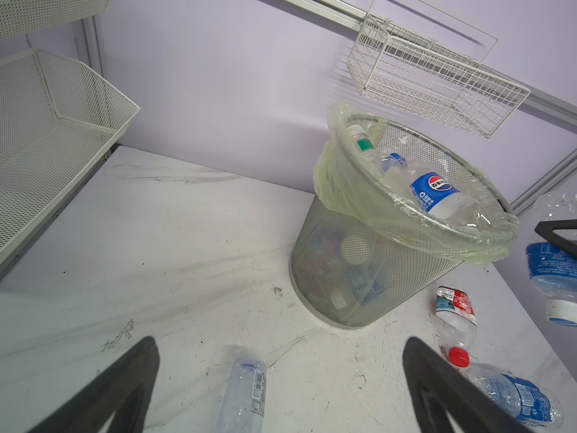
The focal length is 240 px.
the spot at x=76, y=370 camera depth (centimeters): 30.4
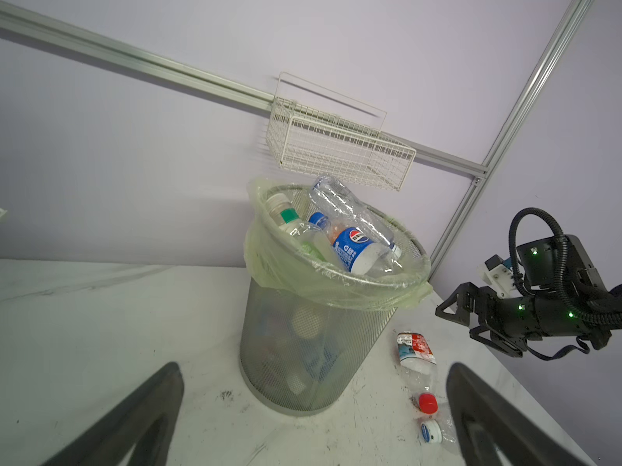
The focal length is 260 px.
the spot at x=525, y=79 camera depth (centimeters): 69.9
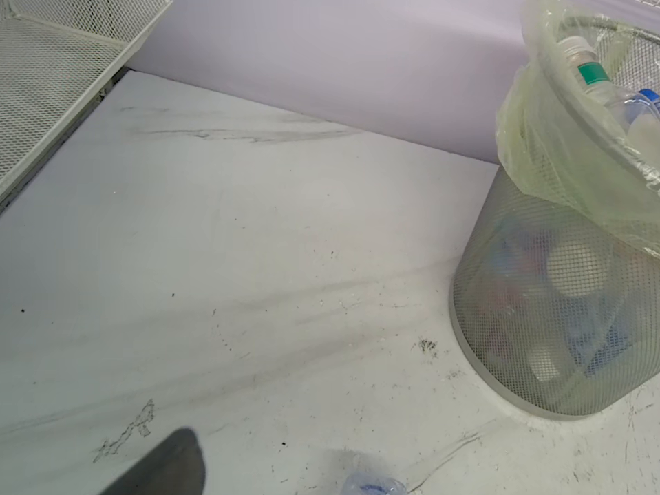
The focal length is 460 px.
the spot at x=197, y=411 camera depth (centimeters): 42.1
